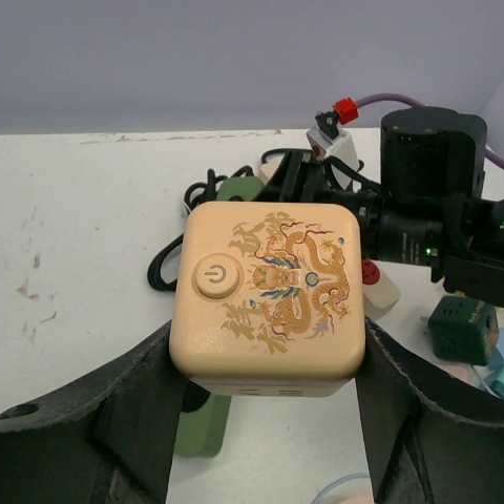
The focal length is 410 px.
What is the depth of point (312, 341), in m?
0.11
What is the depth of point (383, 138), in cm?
28.3
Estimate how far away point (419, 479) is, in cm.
7.7
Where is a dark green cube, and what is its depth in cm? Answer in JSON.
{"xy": [463, 328], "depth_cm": 42.1}
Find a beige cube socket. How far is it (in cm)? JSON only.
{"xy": [270, 317], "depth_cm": 11.3}
